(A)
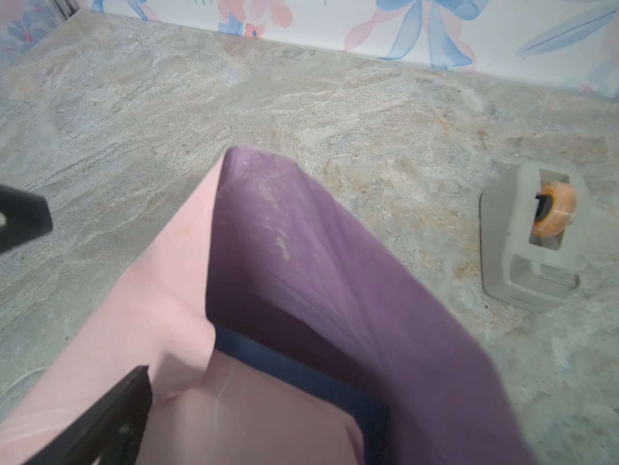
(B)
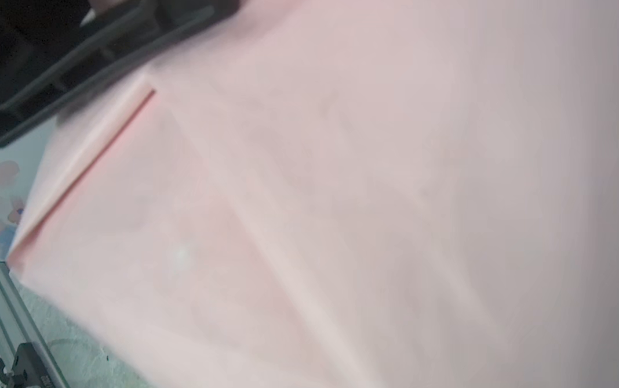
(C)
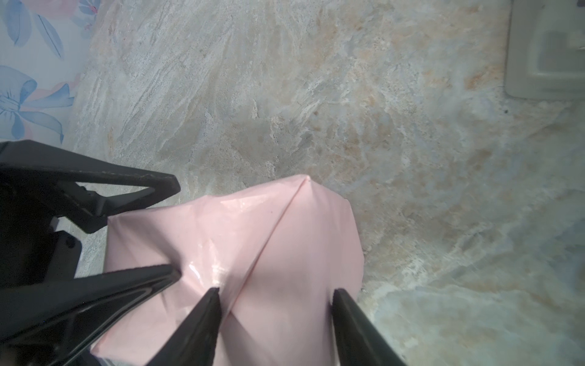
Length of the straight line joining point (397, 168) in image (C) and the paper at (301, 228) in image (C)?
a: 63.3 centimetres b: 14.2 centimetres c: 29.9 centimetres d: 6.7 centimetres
b
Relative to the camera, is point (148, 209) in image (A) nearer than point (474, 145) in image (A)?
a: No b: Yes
b
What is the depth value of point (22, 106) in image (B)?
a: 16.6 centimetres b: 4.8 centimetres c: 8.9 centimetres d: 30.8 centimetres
c
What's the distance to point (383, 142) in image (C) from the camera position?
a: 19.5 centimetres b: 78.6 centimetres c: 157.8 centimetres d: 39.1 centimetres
a
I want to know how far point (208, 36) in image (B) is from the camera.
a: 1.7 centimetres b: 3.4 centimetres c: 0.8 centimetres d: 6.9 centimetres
d
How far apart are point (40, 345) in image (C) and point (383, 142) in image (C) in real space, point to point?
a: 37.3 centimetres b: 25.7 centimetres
b
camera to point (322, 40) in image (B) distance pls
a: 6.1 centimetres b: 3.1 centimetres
a
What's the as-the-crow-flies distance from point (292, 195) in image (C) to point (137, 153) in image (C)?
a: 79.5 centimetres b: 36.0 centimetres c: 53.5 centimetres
b
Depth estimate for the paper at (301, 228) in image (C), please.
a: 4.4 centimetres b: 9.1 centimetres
b
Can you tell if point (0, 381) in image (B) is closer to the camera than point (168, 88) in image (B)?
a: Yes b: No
b
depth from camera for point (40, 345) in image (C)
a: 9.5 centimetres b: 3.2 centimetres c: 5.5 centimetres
a
